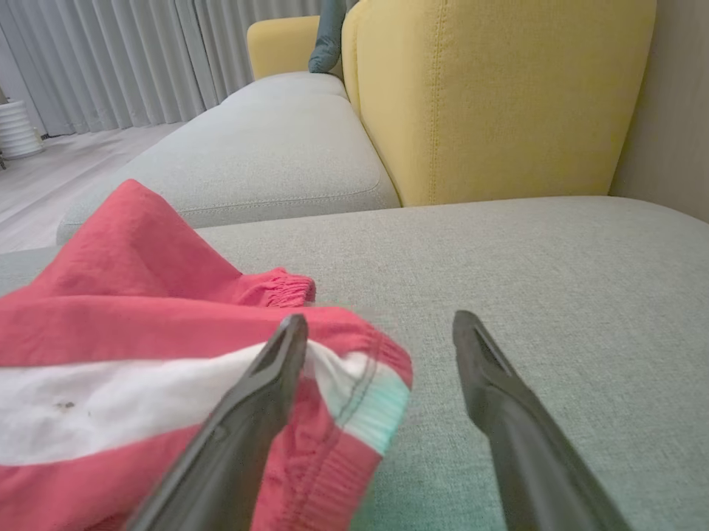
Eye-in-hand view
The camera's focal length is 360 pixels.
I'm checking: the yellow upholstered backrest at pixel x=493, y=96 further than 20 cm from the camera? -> Yes
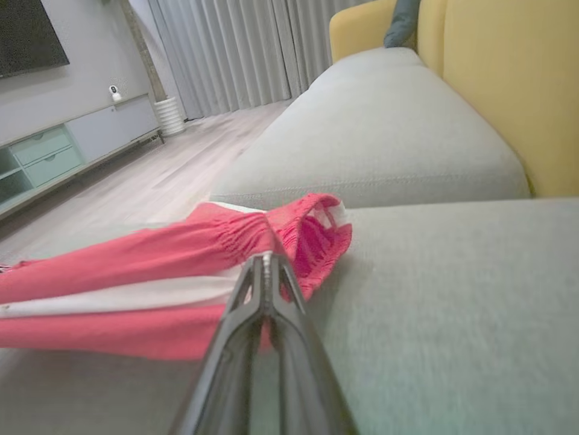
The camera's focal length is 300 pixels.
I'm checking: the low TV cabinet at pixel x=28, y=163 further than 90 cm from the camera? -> Yes
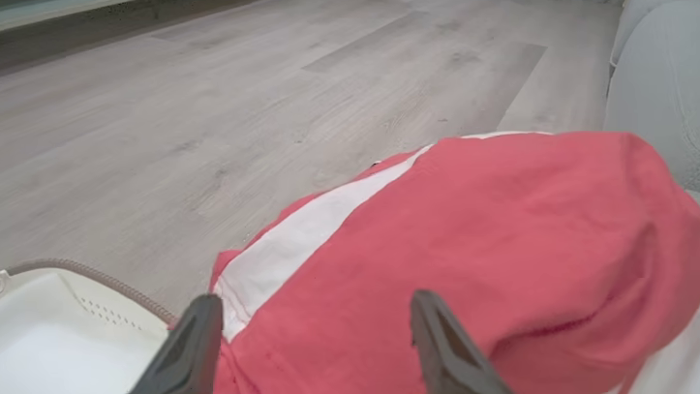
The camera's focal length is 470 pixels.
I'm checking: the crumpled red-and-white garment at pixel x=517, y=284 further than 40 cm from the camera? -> No
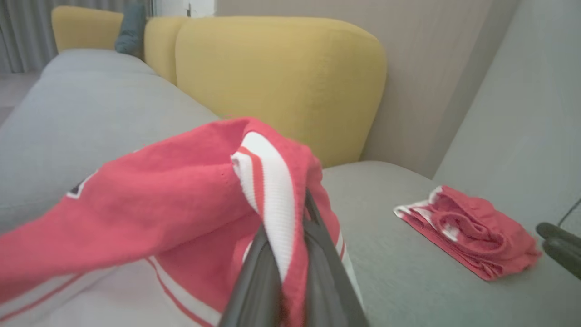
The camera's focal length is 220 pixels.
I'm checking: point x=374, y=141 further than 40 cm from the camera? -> Yes
